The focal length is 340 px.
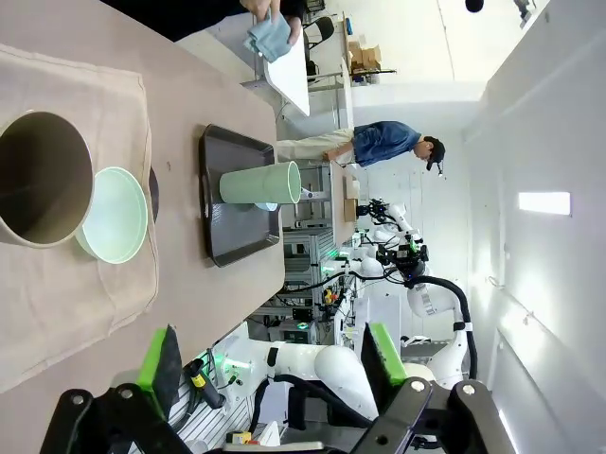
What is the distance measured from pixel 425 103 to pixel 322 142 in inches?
75.34

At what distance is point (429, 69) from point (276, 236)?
159.12 inches

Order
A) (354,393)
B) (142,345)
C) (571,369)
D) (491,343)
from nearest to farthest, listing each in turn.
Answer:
(142,345), (354,393), (571,369), (491,343)

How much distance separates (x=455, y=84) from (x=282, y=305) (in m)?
3.25

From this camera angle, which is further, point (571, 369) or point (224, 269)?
point (571, 369)

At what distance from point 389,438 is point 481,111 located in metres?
4.53

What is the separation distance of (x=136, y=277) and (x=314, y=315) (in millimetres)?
2180

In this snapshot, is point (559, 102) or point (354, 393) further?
point (559, 102)

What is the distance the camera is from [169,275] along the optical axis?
549mm

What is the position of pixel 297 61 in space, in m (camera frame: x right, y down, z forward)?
(0.009, -0.790, 1.441)

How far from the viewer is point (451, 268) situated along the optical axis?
465.5 cm

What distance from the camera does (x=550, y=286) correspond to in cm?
233.7

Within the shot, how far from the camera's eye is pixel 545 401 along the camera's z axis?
2.15 metres

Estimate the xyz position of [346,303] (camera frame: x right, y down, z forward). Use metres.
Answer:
(0.427, 0.586, 2.863)

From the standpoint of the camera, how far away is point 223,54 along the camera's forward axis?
99.93 inches

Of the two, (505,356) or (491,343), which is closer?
(505,356)

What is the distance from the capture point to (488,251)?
390.1 cm

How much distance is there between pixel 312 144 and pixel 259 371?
2049 millimetres

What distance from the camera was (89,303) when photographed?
362mm

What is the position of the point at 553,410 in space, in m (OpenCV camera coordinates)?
(2.139, 1.469, 1.994)

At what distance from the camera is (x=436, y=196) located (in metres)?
4.60

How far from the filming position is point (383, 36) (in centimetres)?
403.3

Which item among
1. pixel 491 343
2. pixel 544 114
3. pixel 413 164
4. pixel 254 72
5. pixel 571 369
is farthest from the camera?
pixel 413 164
